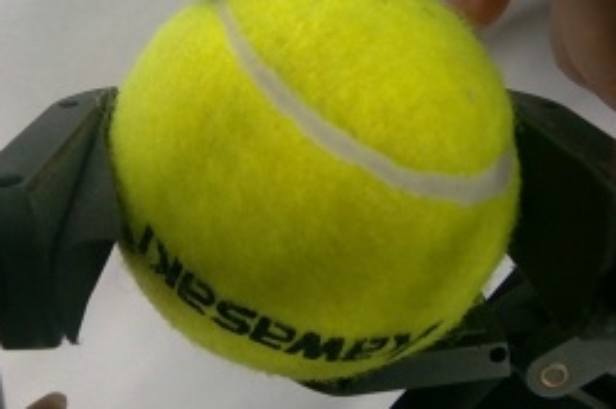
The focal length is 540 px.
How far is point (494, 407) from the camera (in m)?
0.270
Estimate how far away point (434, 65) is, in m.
0.078
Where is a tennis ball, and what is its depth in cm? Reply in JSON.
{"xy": [311, 139], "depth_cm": 7.3}
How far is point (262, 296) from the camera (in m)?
0.073
